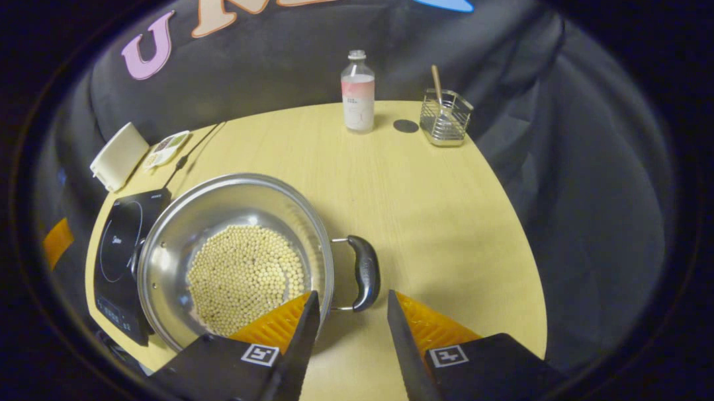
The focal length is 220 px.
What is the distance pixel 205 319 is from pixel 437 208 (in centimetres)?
38.7

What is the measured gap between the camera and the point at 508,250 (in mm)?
249

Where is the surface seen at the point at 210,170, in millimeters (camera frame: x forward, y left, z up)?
(375, 316, 77)

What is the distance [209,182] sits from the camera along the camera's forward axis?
0.795ft

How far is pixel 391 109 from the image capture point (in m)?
0.49

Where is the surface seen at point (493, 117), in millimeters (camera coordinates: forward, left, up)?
(542, -444, 317)

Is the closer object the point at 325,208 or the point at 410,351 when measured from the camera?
the point at 410,351

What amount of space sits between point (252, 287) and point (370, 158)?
301 millimetres

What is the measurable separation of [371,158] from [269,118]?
33.0cm

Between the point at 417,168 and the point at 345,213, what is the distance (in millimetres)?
158

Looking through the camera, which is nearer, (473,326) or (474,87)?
(473,326)

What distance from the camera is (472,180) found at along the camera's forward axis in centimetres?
33.6

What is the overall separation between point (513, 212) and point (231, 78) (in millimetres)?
703

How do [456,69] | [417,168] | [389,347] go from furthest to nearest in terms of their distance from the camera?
[456,69]
[417,168]
[389,347]

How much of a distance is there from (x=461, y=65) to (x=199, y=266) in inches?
28.66

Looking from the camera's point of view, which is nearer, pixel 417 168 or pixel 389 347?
pixel 389 347

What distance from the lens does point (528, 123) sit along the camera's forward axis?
49.0cm

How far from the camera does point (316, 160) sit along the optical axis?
374 millimetres

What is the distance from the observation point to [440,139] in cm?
37.2

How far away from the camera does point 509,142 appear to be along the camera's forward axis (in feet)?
1.93

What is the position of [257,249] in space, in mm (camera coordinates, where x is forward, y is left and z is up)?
(265, 140, -76)

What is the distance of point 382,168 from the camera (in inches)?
14.01

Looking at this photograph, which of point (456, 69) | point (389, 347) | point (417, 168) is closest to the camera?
point (389, 347)
